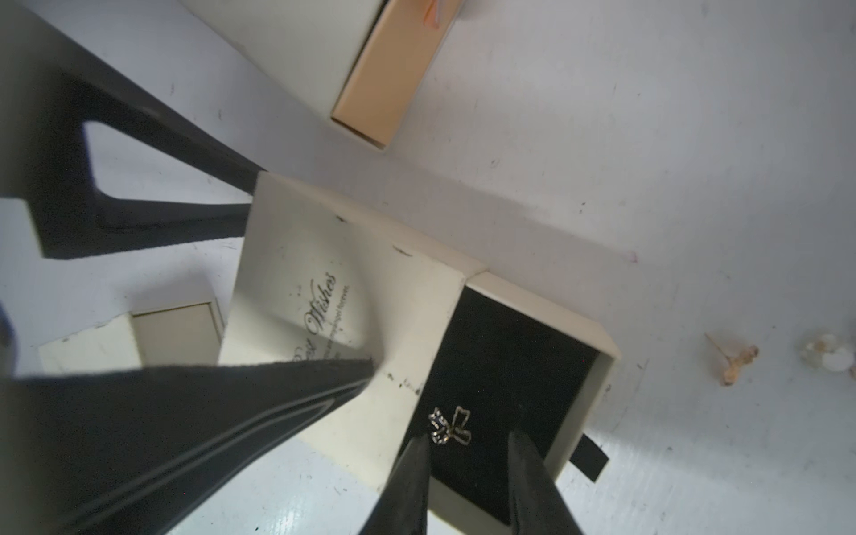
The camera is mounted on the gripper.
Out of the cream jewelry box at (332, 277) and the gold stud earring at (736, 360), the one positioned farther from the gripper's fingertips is the gold stud earring.
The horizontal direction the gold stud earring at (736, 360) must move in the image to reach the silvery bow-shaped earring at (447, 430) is left.
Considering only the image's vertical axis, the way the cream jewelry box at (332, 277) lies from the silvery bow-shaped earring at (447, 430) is up.
